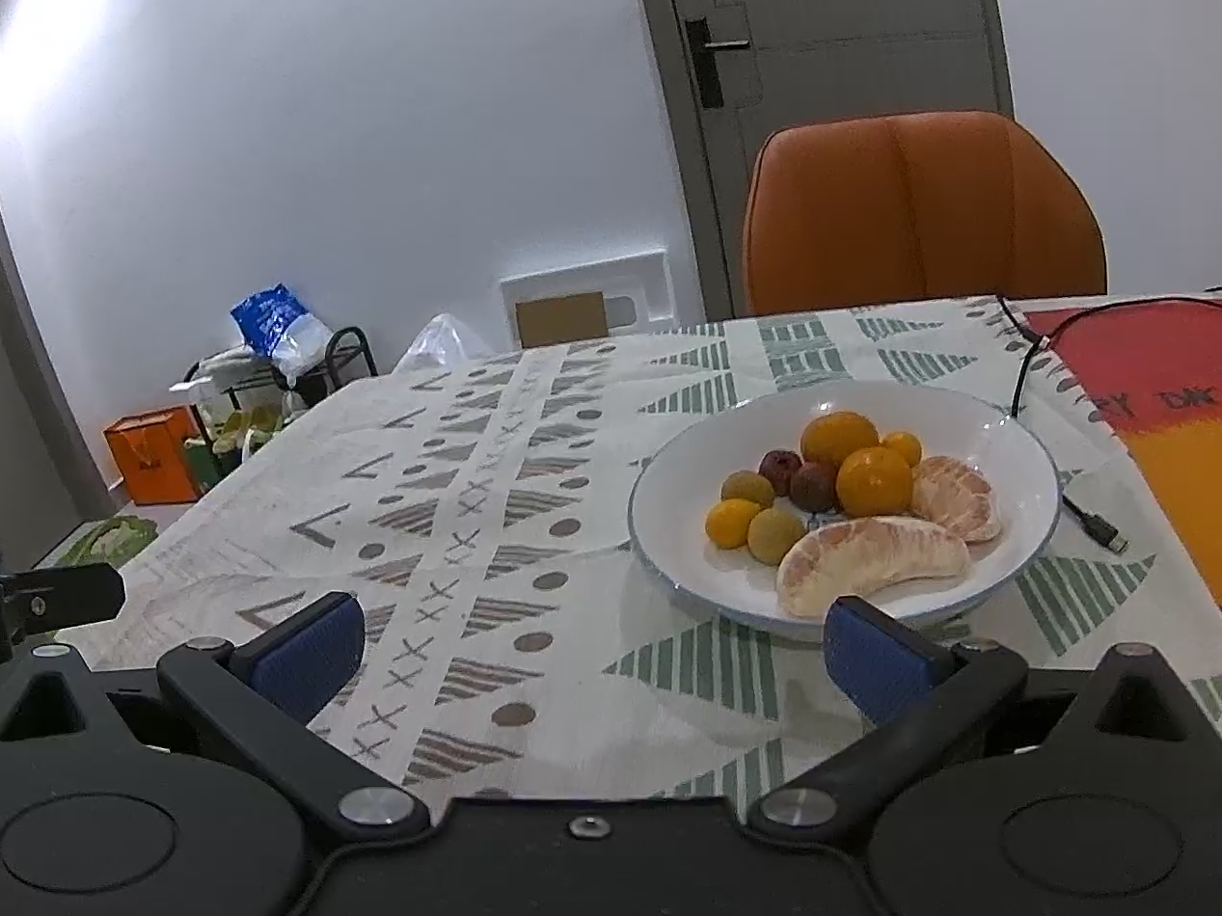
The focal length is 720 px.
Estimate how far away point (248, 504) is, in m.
0.526
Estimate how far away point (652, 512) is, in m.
0.348
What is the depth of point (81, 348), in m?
2.354
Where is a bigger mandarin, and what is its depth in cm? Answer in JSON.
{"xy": [872, 480], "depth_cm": 32.7}
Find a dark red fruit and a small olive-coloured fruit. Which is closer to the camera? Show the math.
Dark red fruit: at (781, 463), depth ~ 37.3 cm
Small olive-coloured fruit: at (775, 532), depth ~ 32.1 cm
Comparison: 32.1 < 37.3
Answer: small olive-coloured fruit
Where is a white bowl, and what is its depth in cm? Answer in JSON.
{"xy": [679, 484], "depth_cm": 37.4}
